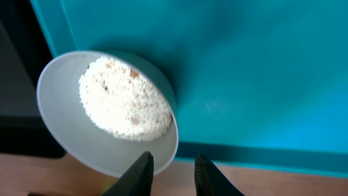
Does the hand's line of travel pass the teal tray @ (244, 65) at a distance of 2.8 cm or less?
No

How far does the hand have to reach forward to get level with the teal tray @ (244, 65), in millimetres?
69

